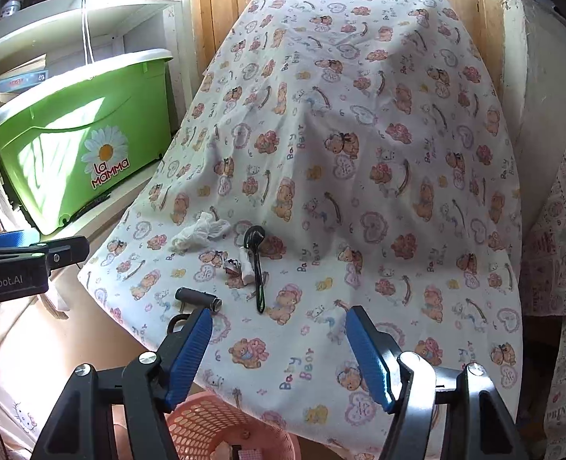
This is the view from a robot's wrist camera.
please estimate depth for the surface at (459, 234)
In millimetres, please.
About 241 millimetres.
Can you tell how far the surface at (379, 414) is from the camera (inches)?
Estimated at 5.4 inches.
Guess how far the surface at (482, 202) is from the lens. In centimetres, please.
It's about 26.1 centimetres away.
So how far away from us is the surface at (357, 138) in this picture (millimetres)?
The camera is 241 millimetres from the surface at (357, 138).
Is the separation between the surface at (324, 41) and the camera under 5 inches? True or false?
false
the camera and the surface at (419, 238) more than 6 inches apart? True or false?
true
